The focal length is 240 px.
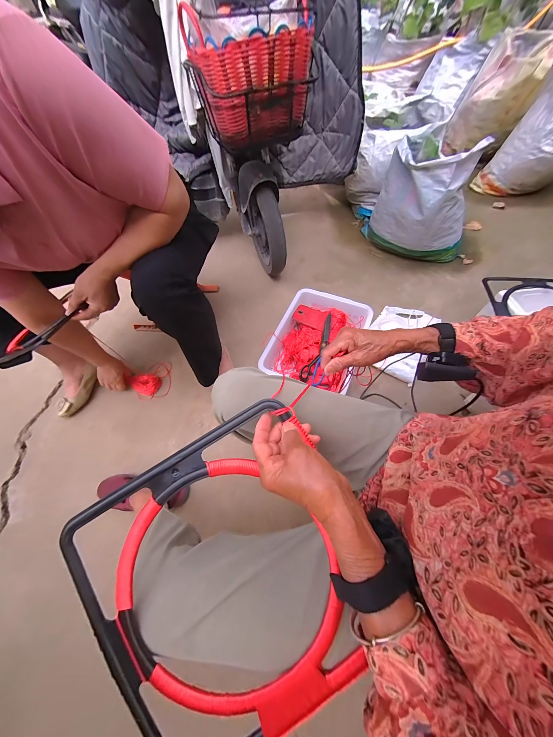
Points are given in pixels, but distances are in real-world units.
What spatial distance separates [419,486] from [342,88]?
4.632ft

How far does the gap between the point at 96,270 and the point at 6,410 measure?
2.787 ft

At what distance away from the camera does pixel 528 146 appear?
1167mm

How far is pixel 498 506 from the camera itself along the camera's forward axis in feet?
0.623

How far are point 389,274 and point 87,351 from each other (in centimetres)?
125.7

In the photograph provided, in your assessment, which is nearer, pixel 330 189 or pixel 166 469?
pixel 166 469

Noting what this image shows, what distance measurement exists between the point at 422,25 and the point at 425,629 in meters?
2.873

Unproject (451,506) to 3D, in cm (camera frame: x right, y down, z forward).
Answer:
(16.8, 13.3, 23.1)

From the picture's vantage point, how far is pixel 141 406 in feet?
2.782

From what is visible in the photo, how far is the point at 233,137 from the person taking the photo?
685mm

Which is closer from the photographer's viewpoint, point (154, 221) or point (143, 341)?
point (154, 221)

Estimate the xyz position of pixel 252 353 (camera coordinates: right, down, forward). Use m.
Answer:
(-0.102, -0.063, 1.014)

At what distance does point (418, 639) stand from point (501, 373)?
0.346 metres

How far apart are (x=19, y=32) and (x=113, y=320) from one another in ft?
2.805

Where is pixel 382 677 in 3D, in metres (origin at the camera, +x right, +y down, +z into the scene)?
(0.084, 0.245, 0.190)

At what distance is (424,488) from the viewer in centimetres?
27.1

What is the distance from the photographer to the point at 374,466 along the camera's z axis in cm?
37.6

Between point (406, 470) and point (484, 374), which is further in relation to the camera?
point (484, 374)

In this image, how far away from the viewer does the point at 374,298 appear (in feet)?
3.721

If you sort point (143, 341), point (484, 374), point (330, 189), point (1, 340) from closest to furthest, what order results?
point (484, 374)
point (1, 340)
point (143, 341)
point (330, 189)

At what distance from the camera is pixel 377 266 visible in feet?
3.847

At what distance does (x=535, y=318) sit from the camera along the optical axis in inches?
12.81

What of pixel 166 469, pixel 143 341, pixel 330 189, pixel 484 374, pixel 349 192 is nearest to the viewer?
pixel 166 469
